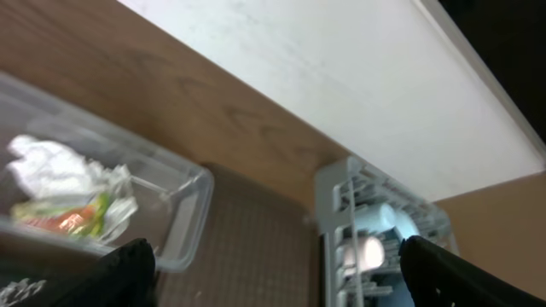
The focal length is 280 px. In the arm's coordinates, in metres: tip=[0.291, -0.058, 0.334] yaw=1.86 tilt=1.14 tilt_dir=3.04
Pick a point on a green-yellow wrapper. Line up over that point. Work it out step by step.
Green-yellow wrapper: pixel (78, 222)
Spot straight below the gripper: (86, 297)
Offset right in the picture ~ -0.037 m
Offset up in the picture ~ 0.071 m
Picture right, in the arm's axes = (cos(yaw), sin(yaw)) = (cos(1.86), sin(1.86)) = (-0.285, 0.958)
Picture up, in the arm's axes = (-sin(yaw), cos(yaw)) = (-0.958, -0.285)
Move = offset right * picture right + offset up * picture up = -0.037 * (-0.285, 0.958) + 0.071 * (-0.958, -0.285) = (-0.057, -0.056) m
Target = tip + move = (0.291, -0.058) + (-0.057, -0.056) = (0.234, -0.114) m
Length of the move = sqrt((-0.057)**2 + (-0.056)**2) = 0.080 m
Already lined up (within 0.02 m)? 0.080 >= 0.02, so no
